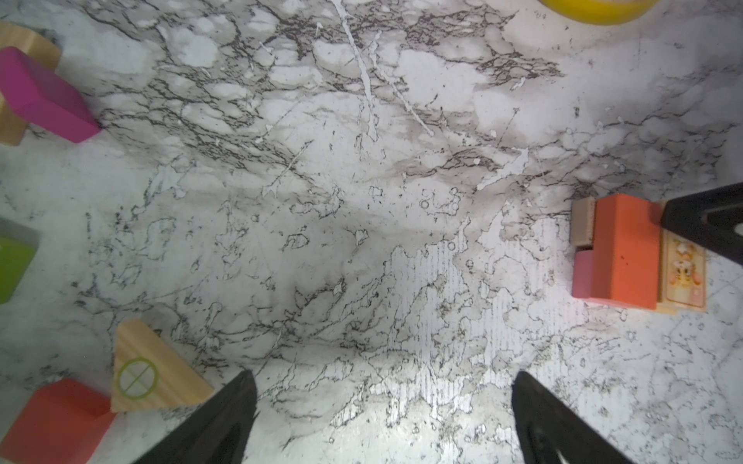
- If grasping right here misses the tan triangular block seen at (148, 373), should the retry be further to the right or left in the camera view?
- Left
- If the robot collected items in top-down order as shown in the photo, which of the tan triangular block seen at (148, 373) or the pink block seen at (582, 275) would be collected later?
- The tan triangular block
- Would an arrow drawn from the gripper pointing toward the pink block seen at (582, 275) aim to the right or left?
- Right
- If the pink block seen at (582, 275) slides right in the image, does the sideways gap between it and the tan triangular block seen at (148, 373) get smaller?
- No
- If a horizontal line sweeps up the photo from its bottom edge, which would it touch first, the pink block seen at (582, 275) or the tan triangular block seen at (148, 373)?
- The tan triangular block
